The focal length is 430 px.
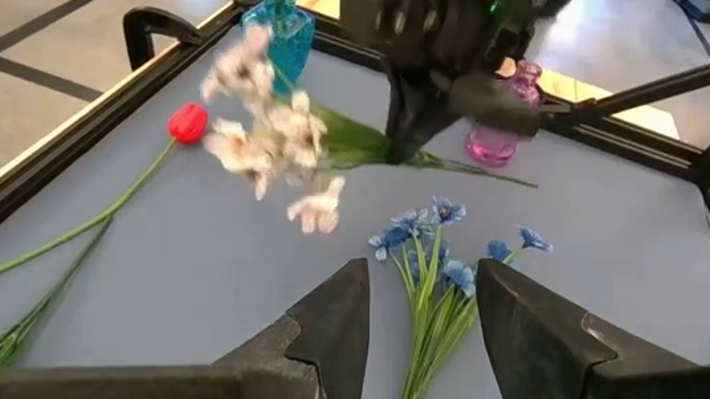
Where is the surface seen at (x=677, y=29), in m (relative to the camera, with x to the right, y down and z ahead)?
(2.729, -1.437, 3.433)

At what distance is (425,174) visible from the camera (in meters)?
0.514

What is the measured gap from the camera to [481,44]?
26.4 cm

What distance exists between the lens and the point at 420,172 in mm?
515

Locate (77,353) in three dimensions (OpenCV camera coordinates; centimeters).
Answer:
(-20.4, 11.4, 32.7)

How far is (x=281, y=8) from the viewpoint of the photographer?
1.602 ft

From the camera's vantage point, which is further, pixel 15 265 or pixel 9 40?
pixel 9 40

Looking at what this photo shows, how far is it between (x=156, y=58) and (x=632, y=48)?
349.3 centimetres

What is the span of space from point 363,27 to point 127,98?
34.4 cm

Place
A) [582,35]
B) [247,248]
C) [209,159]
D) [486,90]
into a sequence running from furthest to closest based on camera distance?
[582,35]
[209,159]
[247,248]
[486,90]

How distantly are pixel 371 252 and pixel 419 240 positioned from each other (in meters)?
0.055

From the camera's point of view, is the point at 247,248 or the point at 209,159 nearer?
the point at 247,248

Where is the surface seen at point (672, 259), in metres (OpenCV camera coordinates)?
(0.385, 0.072, 0.490)

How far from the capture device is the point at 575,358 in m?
0.059

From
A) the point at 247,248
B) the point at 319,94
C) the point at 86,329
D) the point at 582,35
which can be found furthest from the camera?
the point at 582,35

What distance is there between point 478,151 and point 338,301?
0.494 m

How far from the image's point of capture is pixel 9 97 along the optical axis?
1.639 metres

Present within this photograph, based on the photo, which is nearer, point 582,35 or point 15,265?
point 15,265

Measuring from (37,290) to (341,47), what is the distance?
47.5cm

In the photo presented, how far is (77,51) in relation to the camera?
6.165 feet

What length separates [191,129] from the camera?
1.522 feet

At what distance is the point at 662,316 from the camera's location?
0.432m

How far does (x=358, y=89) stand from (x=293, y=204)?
232 mm
